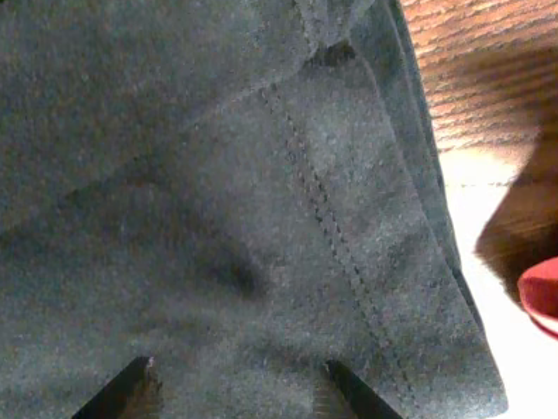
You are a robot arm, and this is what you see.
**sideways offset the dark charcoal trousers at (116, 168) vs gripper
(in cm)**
left: 3.1

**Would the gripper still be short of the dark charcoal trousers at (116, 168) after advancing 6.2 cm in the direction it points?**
No.

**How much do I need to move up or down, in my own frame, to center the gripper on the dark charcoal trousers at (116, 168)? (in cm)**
up: 3.2

